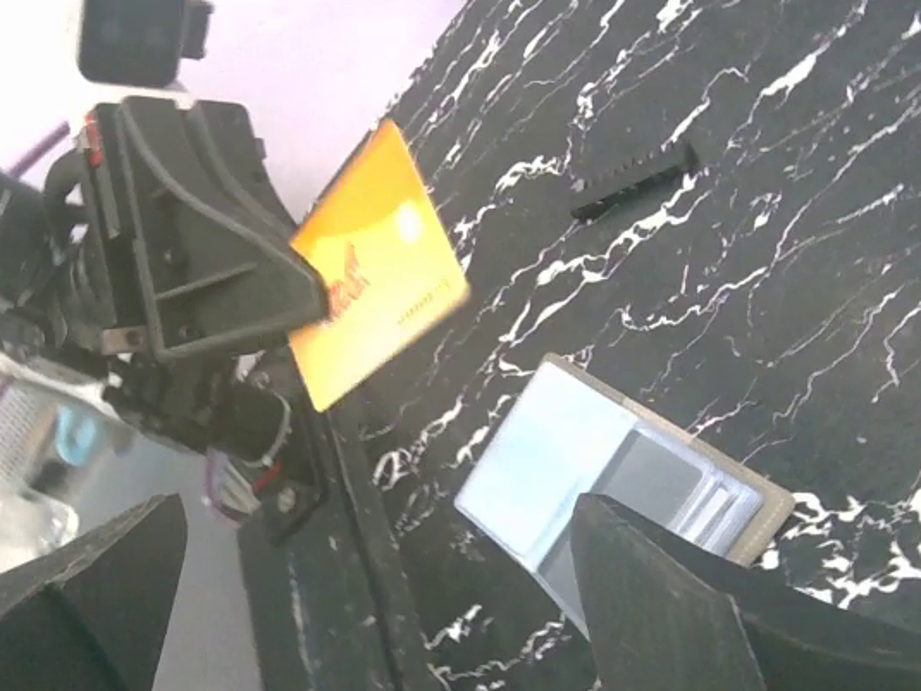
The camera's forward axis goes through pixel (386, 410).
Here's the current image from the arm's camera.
**Give me the position of the orange credit card, taking the gripper's closed fingertip point as the reference, in inches along the camera axes (x right, y down, z forward).**
(0.1, -2.6, 2.5)

